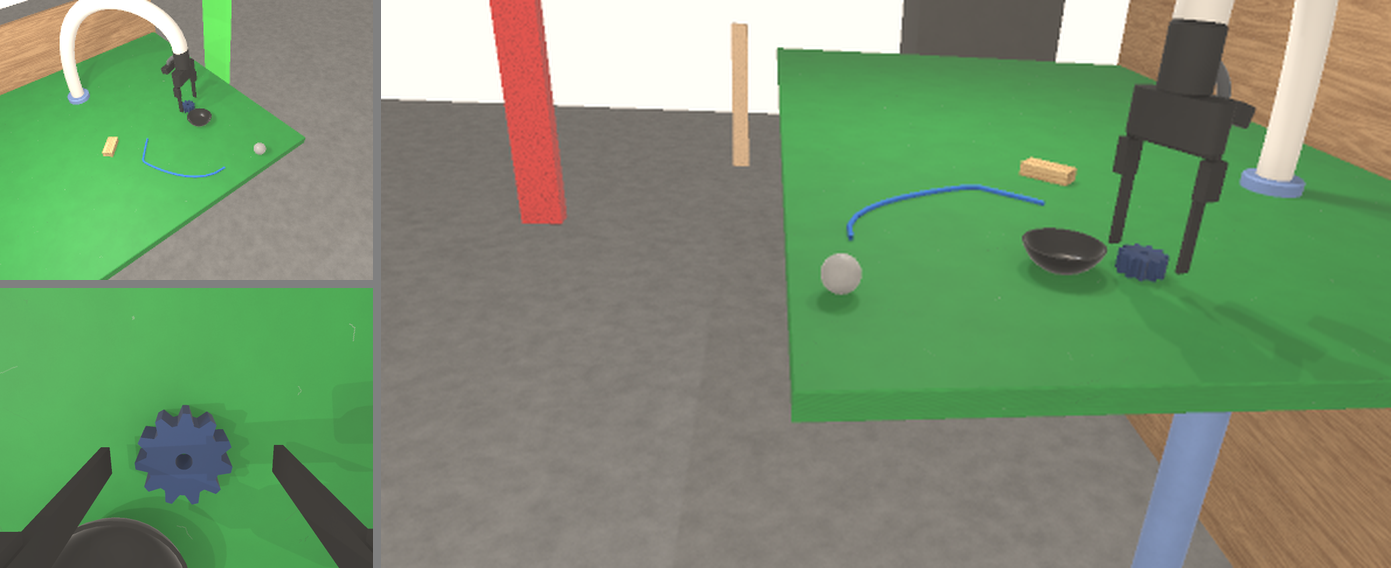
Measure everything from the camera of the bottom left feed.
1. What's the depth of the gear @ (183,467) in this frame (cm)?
15.6 cm
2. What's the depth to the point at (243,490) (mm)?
184 mm
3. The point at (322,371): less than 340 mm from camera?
yep
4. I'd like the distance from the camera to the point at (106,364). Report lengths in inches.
6.3 in
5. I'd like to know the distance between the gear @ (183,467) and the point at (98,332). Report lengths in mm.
90 mm
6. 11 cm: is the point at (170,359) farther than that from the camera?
yep
